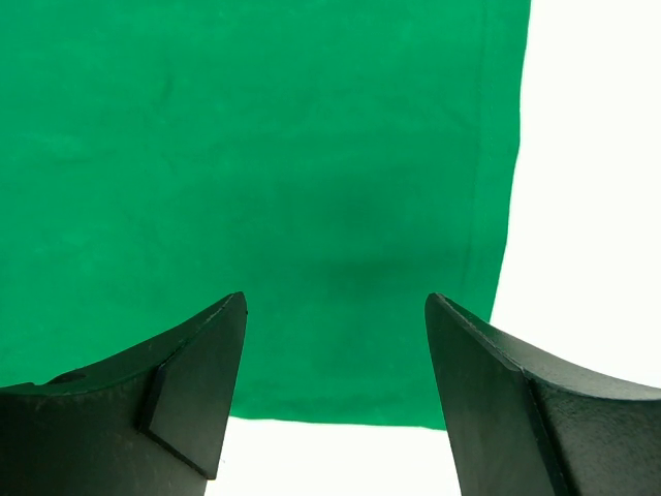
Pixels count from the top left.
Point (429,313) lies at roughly 148 mm from the camera.
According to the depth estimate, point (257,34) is 190 mm from the camera.
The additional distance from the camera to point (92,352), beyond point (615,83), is 37 mm.
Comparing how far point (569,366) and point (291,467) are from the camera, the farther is point (291,467).
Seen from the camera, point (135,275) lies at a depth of 217 mm.
